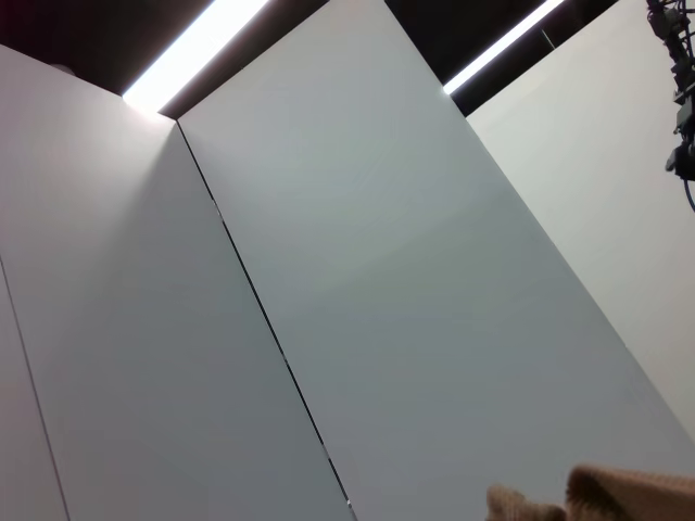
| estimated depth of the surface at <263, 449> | 90 centimeters |
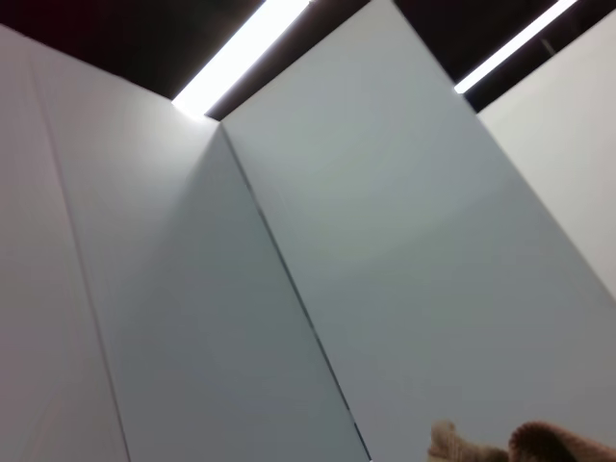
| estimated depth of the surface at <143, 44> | 275 centimeters |
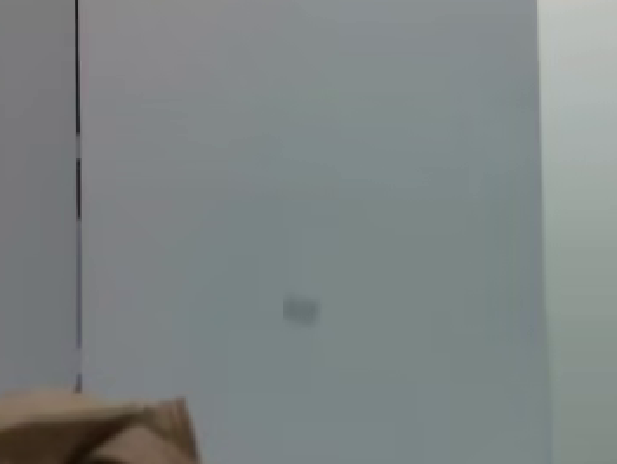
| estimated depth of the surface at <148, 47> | 107 centimeters |
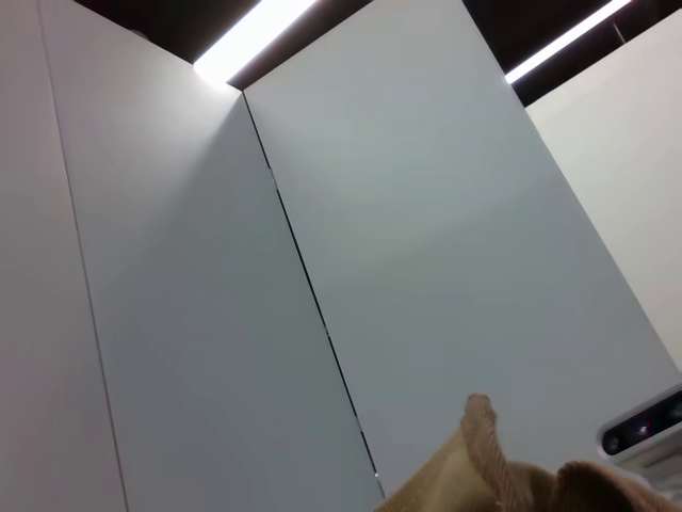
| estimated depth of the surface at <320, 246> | 119 centimeters |
